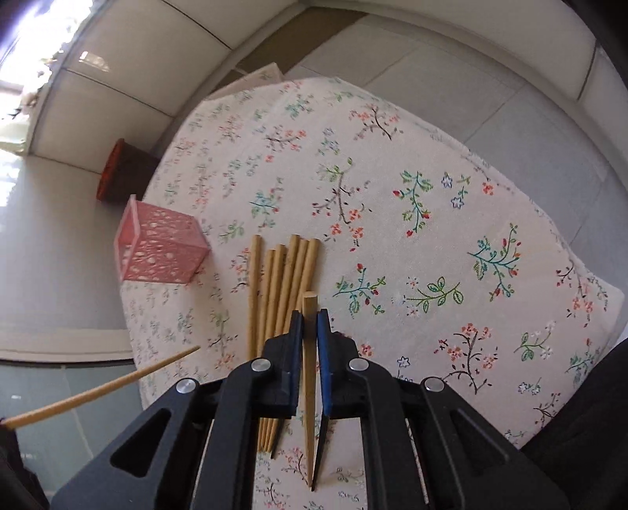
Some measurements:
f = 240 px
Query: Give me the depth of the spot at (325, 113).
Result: ~0.224 meters
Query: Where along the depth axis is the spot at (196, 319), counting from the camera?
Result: ~0.285 meters
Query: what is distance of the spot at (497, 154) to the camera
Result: ~0.341 meters
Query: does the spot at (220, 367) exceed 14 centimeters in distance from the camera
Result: Yes
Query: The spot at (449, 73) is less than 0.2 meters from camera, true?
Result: No
